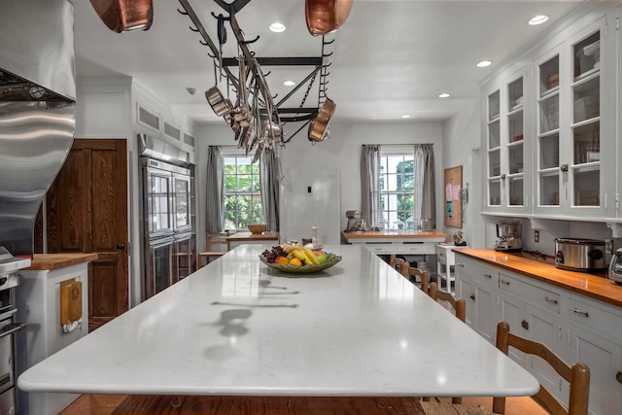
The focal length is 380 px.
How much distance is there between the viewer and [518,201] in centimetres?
321

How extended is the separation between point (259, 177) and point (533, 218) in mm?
4269

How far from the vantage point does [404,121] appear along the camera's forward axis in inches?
235

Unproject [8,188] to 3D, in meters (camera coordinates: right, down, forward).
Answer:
(-1.86, -0.12, 2.31)

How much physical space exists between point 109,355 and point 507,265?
2648 mm

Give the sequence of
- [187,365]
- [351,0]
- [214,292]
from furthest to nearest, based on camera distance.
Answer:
[214,292] → [351,0] → [187,365]

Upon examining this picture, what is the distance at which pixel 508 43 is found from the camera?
3039 mm

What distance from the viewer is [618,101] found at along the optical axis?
2.12m

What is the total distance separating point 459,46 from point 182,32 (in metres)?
2.20

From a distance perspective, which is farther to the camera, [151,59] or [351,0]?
[151,59]

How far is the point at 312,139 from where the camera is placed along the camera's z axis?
2.98m

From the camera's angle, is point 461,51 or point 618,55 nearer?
point 618,55

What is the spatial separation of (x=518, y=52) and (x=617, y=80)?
3.90ft

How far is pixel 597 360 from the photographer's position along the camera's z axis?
75.3 inches

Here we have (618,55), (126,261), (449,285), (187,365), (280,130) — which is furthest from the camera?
(449,285)

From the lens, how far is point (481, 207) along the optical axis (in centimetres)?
390

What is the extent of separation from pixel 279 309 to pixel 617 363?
1648 mm

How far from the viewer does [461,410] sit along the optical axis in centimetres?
108

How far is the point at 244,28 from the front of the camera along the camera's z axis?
2.77 m

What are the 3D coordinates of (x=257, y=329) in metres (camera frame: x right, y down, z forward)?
(-0.17, 0.37, 1.15)

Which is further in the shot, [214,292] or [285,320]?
[214,292]

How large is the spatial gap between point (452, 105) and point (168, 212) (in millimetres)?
3920

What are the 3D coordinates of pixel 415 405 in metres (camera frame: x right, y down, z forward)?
(0.28, 0.53, 1.01)
